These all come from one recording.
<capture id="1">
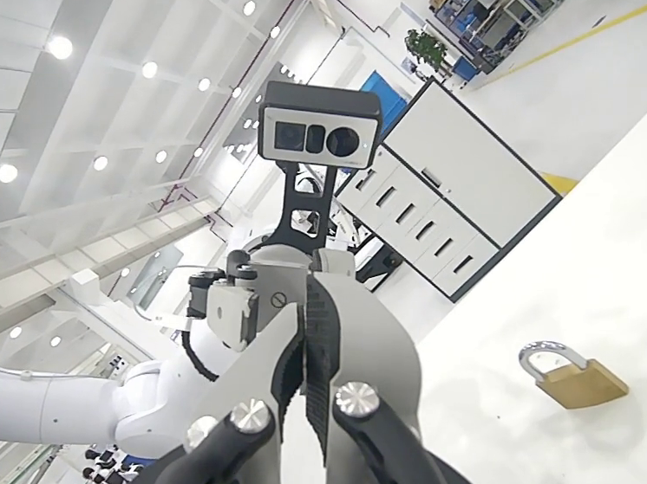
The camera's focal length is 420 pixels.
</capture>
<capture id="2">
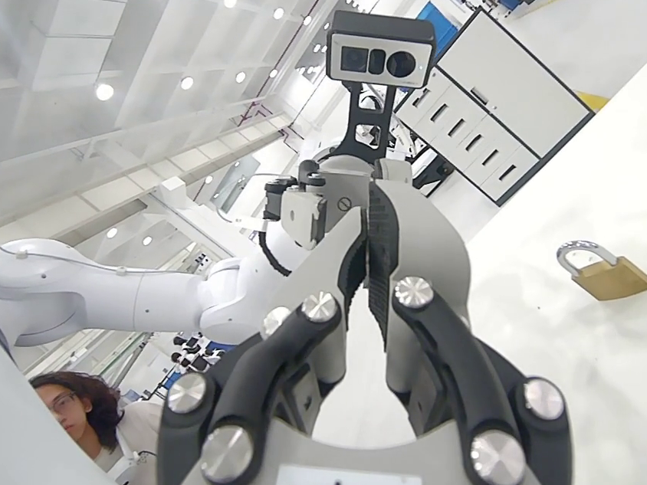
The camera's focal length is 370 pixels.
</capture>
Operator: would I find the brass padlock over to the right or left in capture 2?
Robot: Right
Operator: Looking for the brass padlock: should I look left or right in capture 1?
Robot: Right
